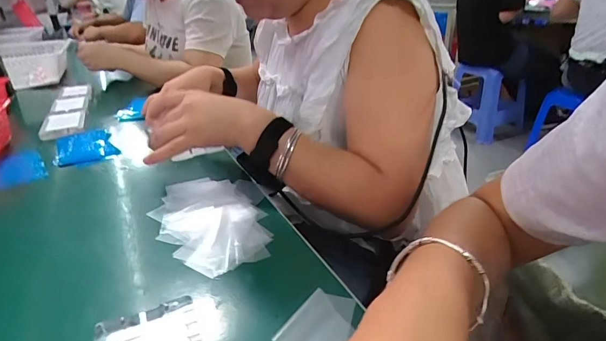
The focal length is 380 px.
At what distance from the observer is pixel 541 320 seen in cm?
48.4

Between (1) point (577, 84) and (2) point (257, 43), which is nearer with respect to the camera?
(2) point (257, 43)

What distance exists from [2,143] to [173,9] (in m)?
0.50

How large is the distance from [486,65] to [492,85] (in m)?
0.13

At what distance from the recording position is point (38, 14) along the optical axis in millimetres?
2052

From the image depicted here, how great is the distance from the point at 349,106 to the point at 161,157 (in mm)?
275

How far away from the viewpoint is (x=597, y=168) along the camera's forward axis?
23.6 centimetres

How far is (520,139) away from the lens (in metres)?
2.22

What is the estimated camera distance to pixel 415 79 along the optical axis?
25.31 inches

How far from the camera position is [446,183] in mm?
604

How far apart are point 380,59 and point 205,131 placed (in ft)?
0.90

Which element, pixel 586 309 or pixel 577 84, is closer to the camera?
pixel 586 309

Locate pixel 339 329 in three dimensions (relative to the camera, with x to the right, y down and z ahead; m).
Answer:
(0.026, 0.116, 0.278)

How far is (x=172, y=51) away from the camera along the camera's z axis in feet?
3.17

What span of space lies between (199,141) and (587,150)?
36.9 centimetres

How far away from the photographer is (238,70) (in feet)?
2.54

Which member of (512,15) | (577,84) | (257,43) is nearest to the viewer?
(257,43)

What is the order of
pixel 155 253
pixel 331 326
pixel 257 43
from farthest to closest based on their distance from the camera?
pixel 257 43 > pixel 155 253 > pixel 331 326

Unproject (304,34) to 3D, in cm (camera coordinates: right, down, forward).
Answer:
(0.1, -18.5, 51.7)

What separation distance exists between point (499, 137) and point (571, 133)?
2.12 m

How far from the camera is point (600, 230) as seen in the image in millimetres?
255

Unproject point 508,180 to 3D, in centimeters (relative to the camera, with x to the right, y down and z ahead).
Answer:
(16.3, 0.8, 30.1)

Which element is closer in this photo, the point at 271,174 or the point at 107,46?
the point at 271,174
